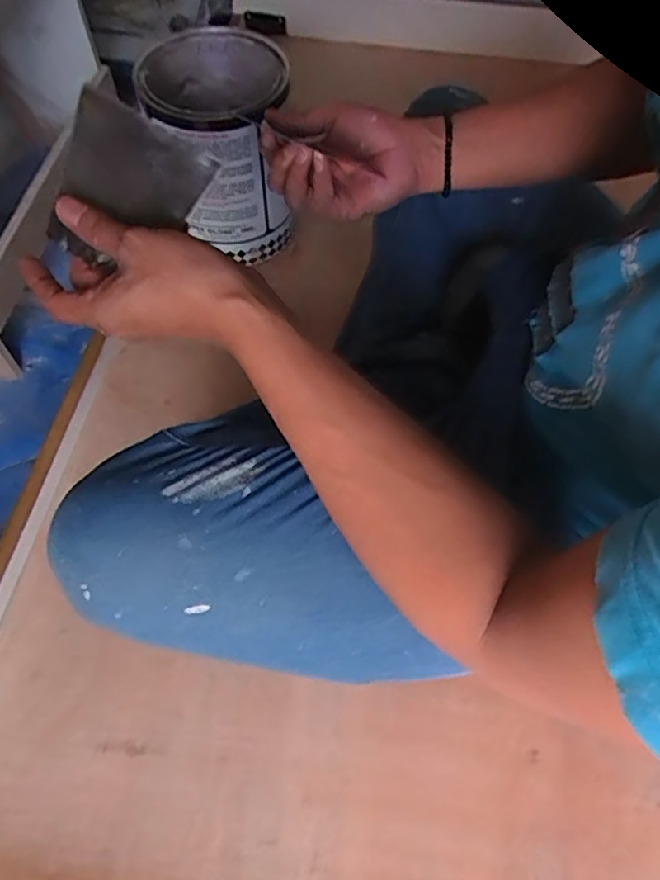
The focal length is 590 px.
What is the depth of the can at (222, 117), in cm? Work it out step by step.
Opposite edges: (227, 25), (231, 258)
Physical span ≈ 27.2 cm
Apparent span = √((231 - 227)² + (258 - 25)²) = 233 px
Depth = focal length · physical span / apparent span = 590 · 27.2 / 233 = 68.9 cm
